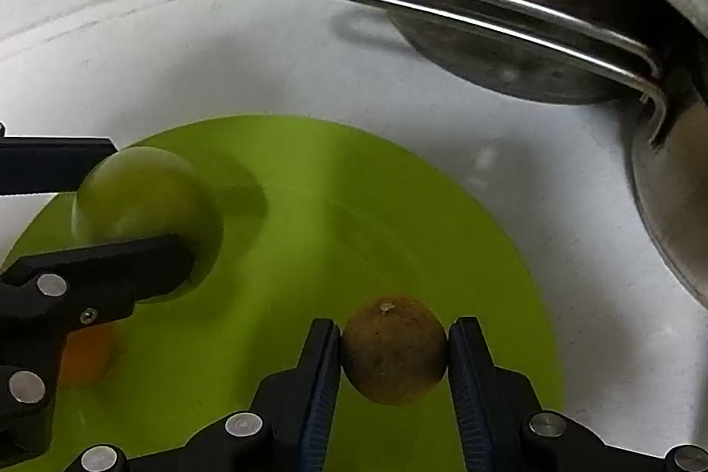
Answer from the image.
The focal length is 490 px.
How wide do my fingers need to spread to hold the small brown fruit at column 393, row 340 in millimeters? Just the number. 26
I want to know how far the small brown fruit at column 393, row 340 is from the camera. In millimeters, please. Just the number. 111
